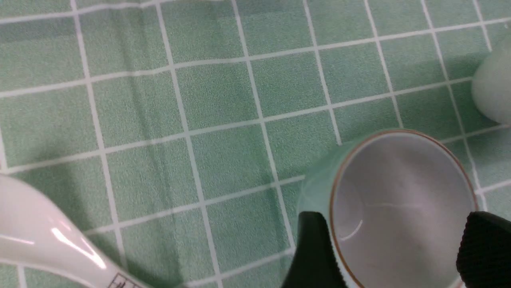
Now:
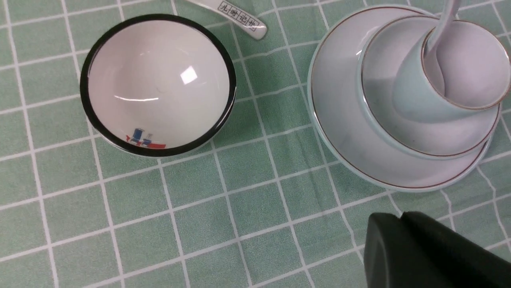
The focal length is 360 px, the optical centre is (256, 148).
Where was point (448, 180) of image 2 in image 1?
out of view
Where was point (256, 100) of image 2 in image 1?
out of view
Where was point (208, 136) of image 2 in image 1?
out of view
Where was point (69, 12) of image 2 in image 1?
out of view
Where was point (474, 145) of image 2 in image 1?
out of view
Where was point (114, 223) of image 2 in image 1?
out of view
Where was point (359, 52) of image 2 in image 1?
out of view
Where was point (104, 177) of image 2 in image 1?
out of view
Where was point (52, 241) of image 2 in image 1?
out of view
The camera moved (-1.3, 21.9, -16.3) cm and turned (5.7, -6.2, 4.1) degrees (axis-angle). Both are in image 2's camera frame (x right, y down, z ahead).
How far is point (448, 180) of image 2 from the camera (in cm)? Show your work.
Match in image 1: out of view, so can't triangulate
Estimated depth ~ 32.3 cm
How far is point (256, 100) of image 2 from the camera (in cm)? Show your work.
Match in image 1: out of view, so can't triangulate
Estimated depth ~ 33.3 cm
